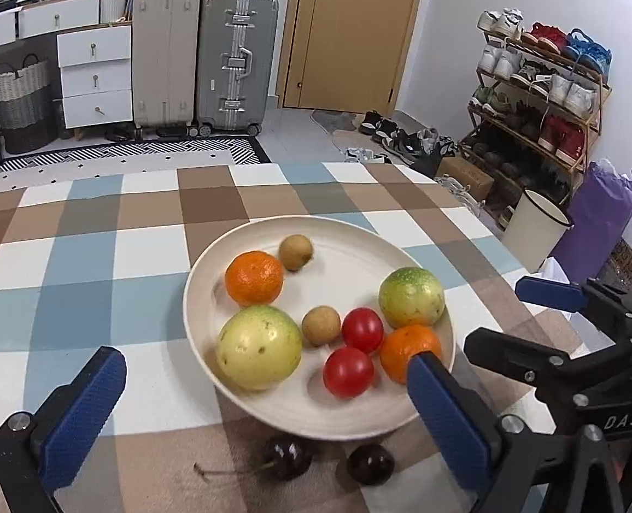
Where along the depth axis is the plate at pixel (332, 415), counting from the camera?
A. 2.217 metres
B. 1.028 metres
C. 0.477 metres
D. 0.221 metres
D.
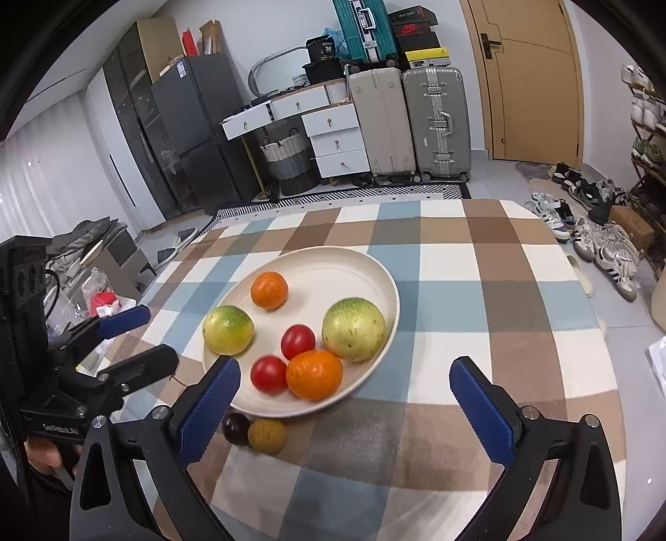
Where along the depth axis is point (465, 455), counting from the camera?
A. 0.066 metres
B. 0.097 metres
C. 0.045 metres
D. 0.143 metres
D.
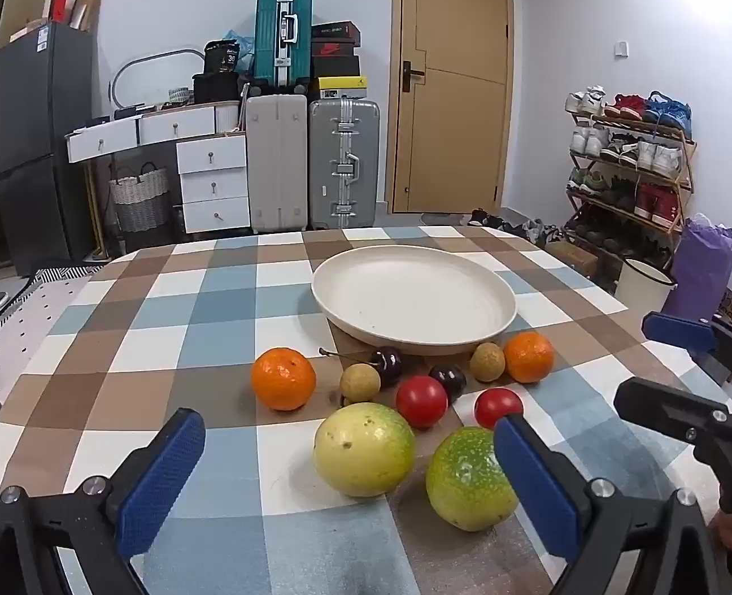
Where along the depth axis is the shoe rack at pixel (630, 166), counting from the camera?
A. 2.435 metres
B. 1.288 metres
B.
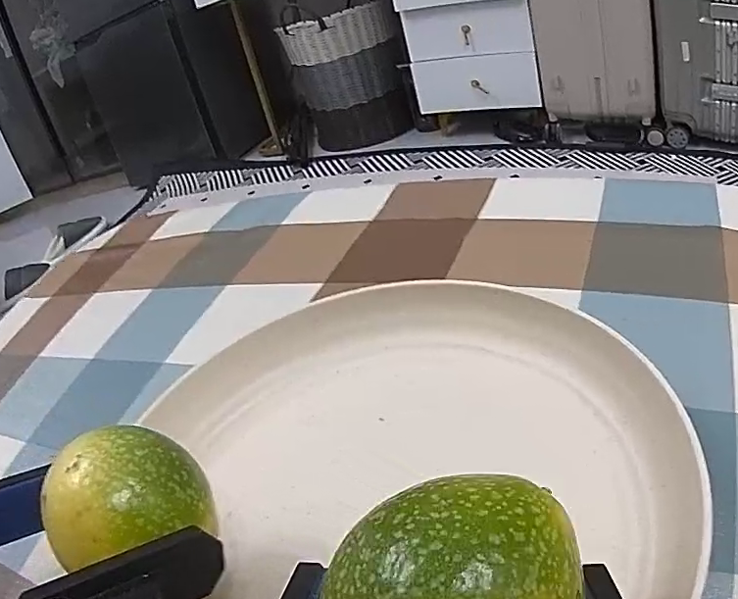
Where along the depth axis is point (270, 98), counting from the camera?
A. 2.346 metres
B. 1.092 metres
A.
